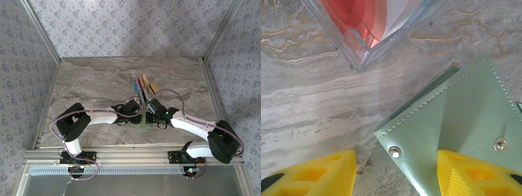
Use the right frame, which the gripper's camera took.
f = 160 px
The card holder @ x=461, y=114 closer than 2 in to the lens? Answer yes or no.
no

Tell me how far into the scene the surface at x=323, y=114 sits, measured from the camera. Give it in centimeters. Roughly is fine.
I'd say 9 cm.

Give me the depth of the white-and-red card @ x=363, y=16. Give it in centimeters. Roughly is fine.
It's roughly 7 cm from the lens.

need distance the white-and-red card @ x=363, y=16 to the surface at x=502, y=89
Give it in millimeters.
Around 91 mm, point to point.

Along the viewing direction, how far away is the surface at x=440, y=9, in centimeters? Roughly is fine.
11 cm.

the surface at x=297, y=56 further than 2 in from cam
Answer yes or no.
yes

